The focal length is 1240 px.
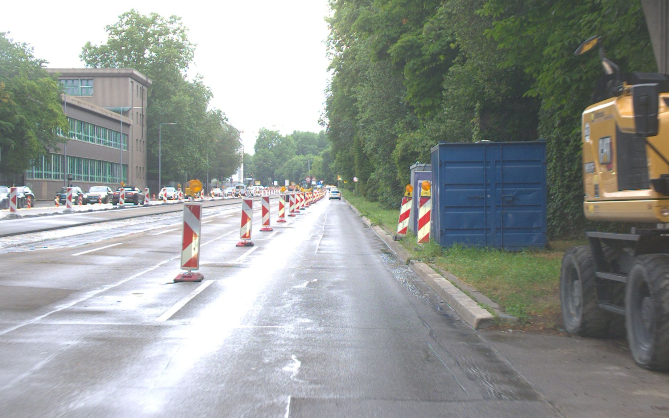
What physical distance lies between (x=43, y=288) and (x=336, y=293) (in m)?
4.35

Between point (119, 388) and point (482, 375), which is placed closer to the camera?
point (119, 388)

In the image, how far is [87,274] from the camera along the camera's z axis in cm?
2119

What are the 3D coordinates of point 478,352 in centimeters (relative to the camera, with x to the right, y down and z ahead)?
(141, 139, 1216)

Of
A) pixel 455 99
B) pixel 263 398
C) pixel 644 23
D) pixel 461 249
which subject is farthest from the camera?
pixel 455 99

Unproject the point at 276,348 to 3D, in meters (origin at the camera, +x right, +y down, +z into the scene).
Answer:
(-0.56, 1.34, 12.06)

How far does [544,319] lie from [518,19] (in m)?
17.8

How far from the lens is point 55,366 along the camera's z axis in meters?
10.6

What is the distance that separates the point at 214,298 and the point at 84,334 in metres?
4.40

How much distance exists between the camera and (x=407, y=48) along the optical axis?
151 ft

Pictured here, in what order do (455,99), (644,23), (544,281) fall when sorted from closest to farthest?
(544,281) < (644,23) < (455,99)

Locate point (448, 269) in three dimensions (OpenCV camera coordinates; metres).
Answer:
(2.09, 1.10, 22.81)

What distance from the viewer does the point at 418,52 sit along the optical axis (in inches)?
1816

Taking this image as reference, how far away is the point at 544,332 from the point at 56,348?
17.5 ft

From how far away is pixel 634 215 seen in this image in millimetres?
11393

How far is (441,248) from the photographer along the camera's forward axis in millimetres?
26753

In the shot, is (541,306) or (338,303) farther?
(338,303)

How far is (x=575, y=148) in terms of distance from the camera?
31387 mm

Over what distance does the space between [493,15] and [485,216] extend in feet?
20.3

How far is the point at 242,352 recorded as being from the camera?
38.2 ft

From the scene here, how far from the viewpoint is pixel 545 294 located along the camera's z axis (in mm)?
17824

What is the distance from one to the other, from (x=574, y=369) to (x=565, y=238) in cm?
2157

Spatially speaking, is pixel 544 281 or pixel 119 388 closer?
pixel 119 388
